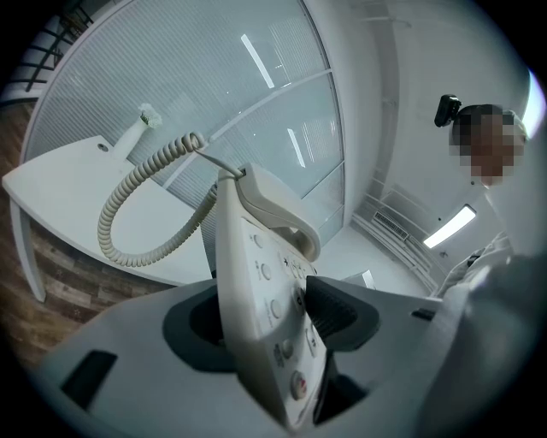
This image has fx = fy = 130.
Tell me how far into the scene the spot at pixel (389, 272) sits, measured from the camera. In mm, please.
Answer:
2558
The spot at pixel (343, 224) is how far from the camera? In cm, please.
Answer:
313.5
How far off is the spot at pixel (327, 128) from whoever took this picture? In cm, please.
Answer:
110.2
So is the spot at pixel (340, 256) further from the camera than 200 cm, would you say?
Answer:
yes
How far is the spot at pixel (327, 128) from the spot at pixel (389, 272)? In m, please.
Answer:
3.698
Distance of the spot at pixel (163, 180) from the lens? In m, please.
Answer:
0.649
